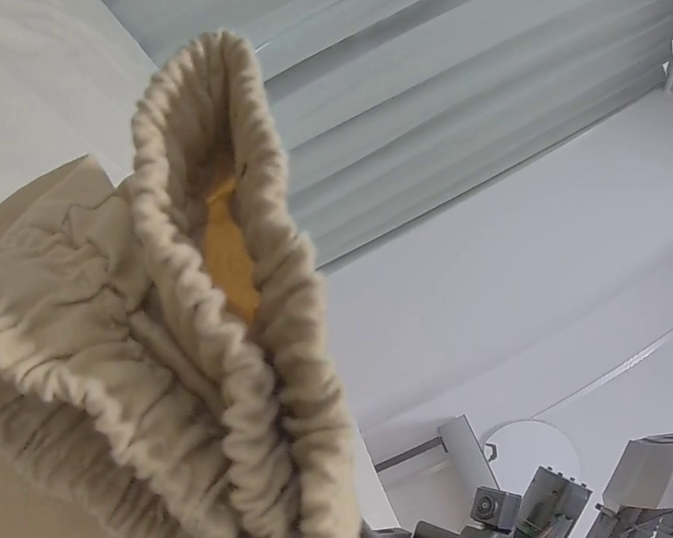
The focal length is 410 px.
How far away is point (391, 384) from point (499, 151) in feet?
4.438

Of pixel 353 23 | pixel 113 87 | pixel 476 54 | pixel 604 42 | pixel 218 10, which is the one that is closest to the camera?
pixel 113 87

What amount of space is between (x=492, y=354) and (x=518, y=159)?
107.9cm

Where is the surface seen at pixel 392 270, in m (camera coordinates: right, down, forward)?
(0.310, 0.007, 2.260)

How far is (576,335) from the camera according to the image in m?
2.445

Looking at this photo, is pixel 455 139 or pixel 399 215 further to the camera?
pixel 399 215

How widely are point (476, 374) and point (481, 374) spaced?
72 mm

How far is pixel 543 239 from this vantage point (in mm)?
2179

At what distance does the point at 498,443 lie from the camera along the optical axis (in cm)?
235.1

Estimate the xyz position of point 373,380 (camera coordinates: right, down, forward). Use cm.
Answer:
(20.6, 59.7, 218.2)

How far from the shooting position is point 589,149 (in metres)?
2.227

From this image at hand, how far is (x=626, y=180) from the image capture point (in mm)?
2165

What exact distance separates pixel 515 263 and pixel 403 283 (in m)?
0.624

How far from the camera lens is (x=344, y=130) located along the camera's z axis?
5.173ft

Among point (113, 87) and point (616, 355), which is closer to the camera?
point (113, 87)

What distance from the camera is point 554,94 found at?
6.097 ft

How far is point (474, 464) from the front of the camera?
2076 mm

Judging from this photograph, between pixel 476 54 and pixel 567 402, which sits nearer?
pixel 476 54

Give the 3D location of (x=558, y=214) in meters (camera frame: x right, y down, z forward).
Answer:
(1.250, -0.303, 2.188)

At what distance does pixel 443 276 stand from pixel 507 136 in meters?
0.799

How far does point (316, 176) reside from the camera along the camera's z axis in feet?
5.697

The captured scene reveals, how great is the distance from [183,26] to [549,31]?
56.79 inches

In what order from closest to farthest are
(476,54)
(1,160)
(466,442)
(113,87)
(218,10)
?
(1,160)
(113,87)
(218,10)
(476,54)
(466,442)
